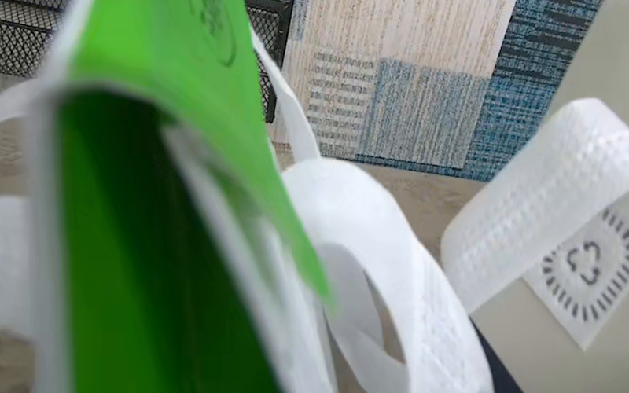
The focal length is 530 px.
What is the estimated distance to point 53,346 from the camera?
0.07 m

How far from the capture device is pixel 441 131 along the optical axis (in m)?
0.59

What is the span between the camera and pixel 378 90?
1.866 ft

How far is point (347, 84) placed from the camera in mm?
565

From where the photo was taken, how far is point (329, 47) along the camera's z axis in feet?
1.78

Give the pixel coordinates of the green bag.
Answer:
(158, 45)

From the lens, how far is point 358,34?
0.54 meters

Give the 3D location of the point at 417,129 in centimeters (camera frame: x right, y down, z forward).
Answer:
(11.9, -7.4, 59.4)

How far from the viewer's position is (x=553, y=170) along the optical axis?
0.10m

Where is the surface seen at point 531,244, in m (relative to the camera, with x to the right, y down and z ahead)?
(0.046, 0.009, 0.107)

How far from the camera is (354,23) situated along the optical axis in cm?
52.9
